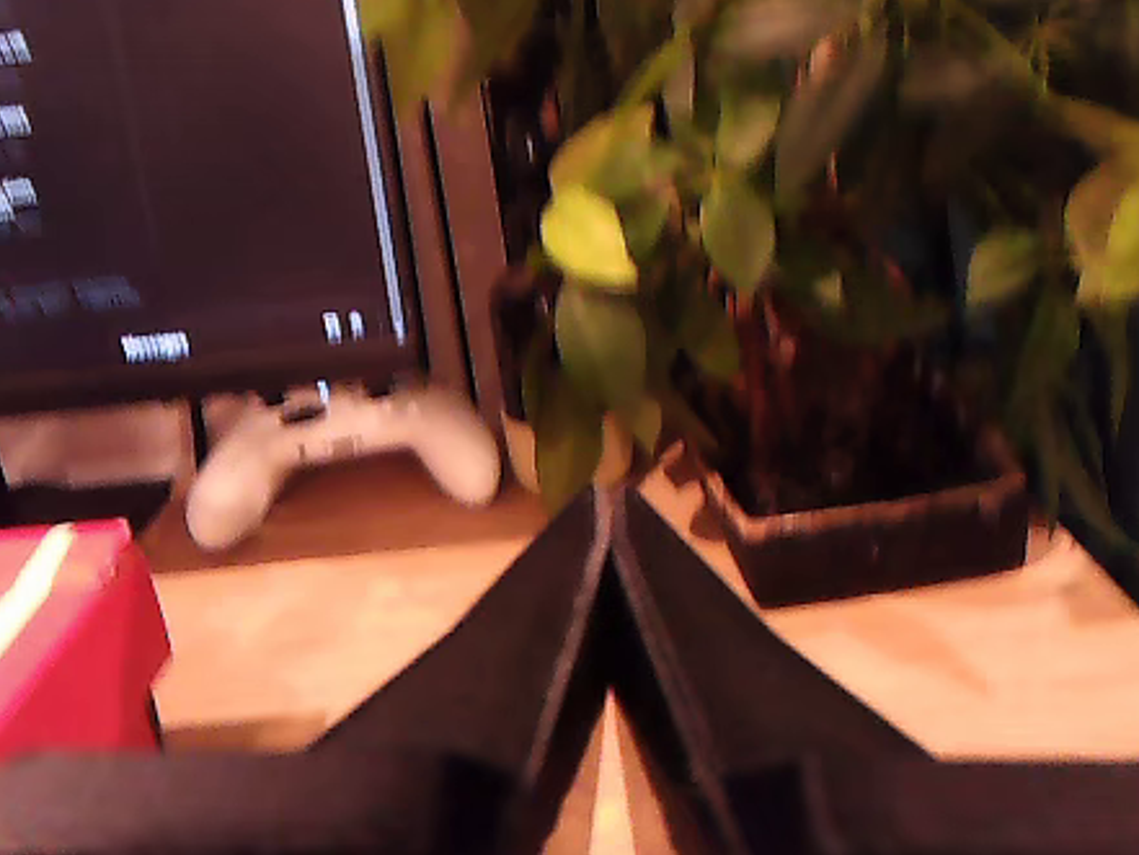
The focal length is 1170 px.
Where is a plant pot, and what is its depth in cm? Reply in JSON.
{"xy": [962, 530], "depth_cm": 48.1}
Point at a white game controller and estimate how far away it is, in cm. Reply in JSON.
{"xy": [427, 422], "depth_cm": 61.7}
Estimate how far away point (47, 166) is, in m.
0.478
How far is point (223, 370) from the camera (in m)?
0.492
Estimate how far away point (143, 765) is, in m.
0.057
